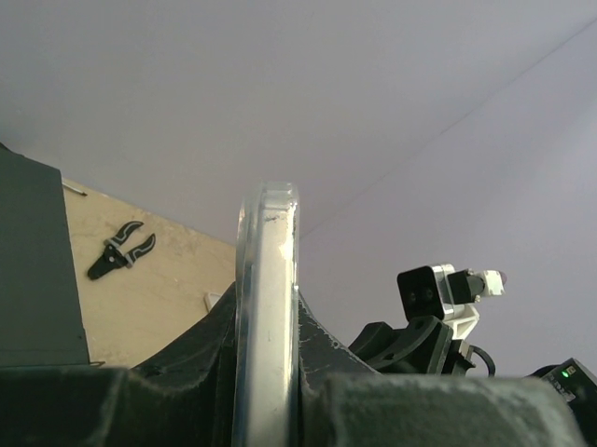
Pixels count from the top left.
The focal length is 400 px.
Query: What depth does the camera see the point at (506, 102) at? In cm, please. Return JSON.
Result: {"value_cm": 82.6}
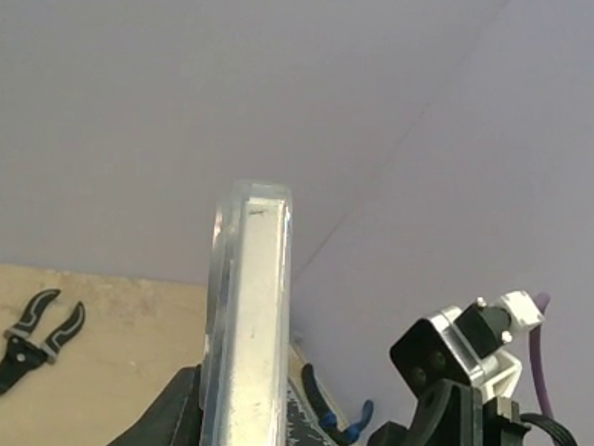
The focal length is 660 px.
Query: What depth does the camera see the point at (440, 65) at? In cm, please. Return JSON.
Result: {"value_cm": 88.8}
